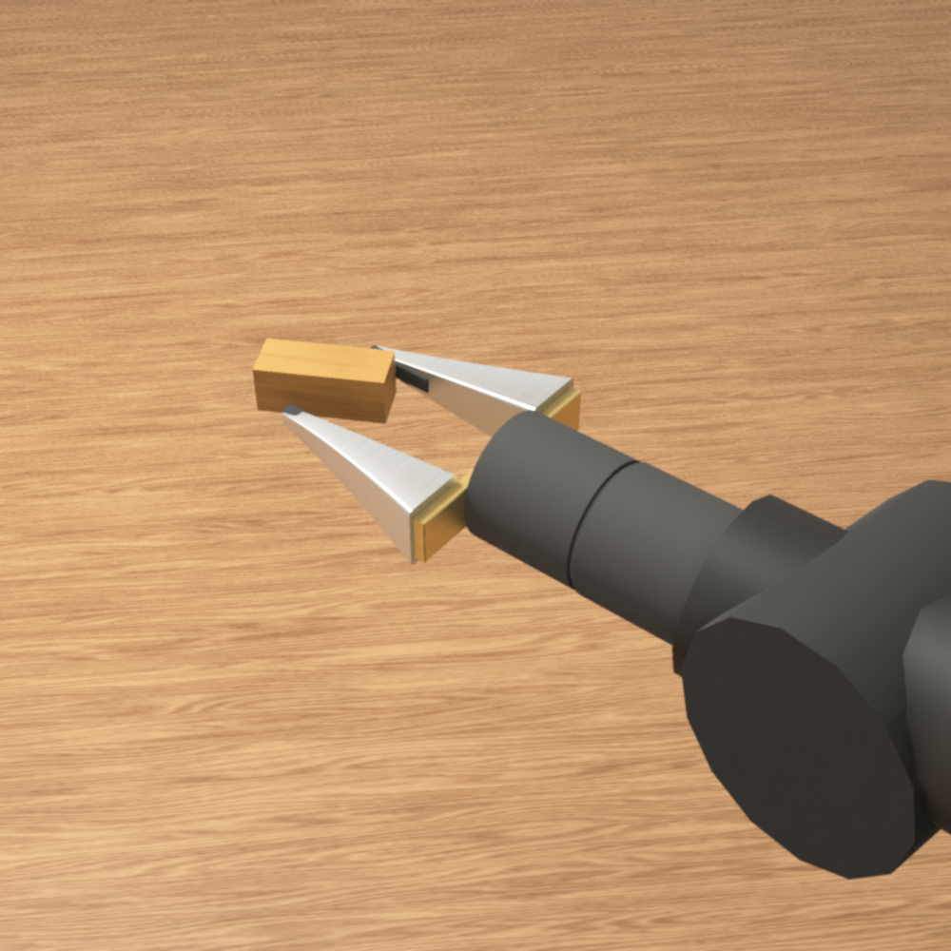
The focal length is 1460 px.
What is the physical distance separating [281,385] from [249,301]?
1858 millimetres

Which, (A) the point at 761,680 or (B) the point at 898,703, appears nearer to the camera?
(B) the point at 898,703

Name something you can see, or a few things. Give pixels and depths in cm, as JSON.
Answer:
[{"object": "block", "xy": [325, 379], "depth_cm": 65.8}]

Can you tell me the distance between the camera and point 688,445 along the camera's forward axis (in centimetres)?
213.4

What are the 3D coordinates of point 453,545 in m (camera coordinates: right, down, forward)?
(-0.030, 0.095, 1.974)

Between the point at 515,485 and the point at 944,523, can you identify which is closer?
the point at 944,523

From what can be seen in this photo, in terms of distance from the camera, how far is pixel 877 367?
2278 mm

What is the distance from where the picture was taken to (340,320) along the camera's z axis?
2.43 metres

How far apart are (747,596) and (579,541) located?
75 millimetres

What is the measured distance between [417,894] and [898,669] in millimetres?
1140

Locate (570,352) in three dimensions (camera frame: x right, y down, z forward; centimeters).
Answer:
(15.1, -19.7, 233.4)

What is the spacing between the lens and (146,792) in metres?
1.66

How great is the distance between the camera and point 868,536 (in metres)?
0.53

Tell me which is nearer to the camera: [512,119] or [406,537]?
[406,537]

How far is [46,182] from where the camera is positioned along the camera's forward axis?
2.85m

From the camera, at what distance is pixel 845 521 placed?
1991 millimetres

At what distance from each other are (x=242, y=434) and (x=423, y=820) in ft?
2.56

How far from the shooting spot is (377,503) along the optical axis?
2.002 feet
